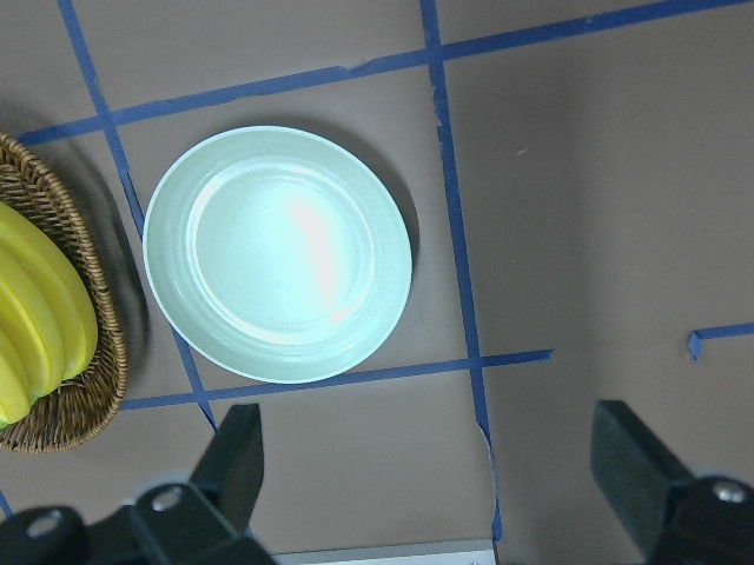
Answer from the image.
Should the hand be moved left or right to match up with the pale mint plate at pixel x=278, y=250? My answer: left.
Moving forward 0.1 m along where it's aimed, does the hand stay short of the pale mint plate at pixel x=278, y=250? yes
